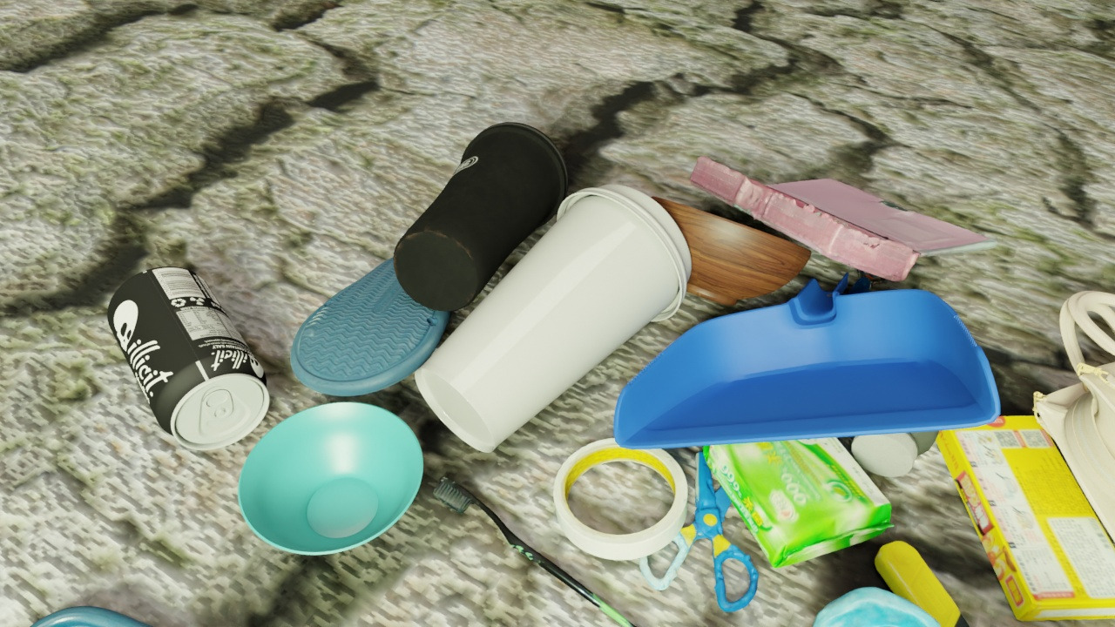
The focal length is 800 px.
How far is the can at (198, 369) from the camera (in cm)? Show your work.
Edges: (146, 271), (234, 442)
True span parallel to the image plane ≈ 14.9 cm
Span in pixels = √((234 − 146)² + (442 − 271)²) = 192 px
Distance from the camera = focal length × true span ÷ span in pixels = 800 × 14.9 ÷ 192 = 62.1 cm
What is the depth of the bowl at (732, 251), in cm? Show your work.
Edges: (653, 199), (810, 253)
True span parallel to the image plane ≈ 14.7 cm
Span in pixels = √((810 − 653)² + (253 − 199)²) = 166 px
Distance from the camera = focal length × true span ÷ span in pixels = 800 × 14.7 ÷ 166 = 70.8 cm
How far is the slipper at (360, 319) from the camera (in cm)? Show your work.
Edges: (311, 389), (413, 300)
True span parallel to the image plane ≈ 11.2 cm
Span in pixels = √((413 − 311)² + (389 − 300)²) = 135 px
Distance from the camera = focal length × true span ÷ span in pixels = 800 × 11.2 ÷ 135 = 66.4 cm
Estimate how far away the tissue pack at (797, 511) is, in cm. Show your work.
Edges: (703, 448), (891, 524)
True span parallel to the image plane ≈ 14.5 cm
Span in pixels = √((891 − 703)² + (524 − 448)²) = 203 px
Distance from the camera = focal length × true span ÷ span in pixels = 800 × 14.5 ÷ 203 = 57.1 cm
